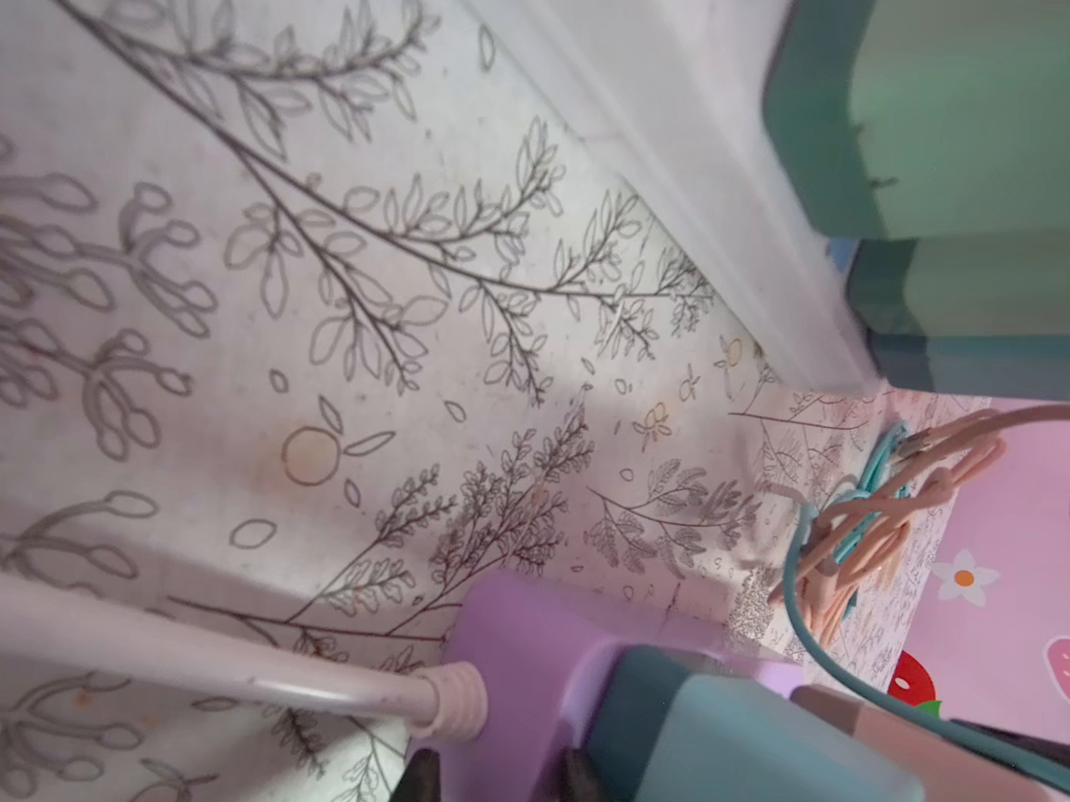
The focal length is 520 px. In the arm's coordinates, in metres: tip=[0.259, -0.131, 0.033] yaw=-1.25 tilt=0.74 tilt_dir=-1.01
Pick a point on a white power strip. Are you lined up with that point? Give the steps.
White power strip: at (650, 68)
Spot straight below the gripper: (506, 768)
Offset right in the image ≈ 0.024 m
Offset up in the image ≈ 0.107 m
Image right, in the arm's axes = (cos(yaw), sin(yaw)) = (cos(-1.25), sin(-1.25)) = (0.315, -0.949)
Image up, in the arm's axes = (-sin(yaw), cos(yaw)) = (0.949, 0.315)
Move = offset right × image right + offset up × image up = 0.024 × (0.315, -0.949) + 0.107 × (0.949, 0.315) = (0.109, 0.011) m
Goal = tip + move = (0.259, -0.131) + (0.109, 0.011) = (0.368, -0.120) m
Length of the move = √(0.109² + 0.011²) = 0.110 m
Lined up (within 0.02 m)? 0.110 ≥ 0.02, so no
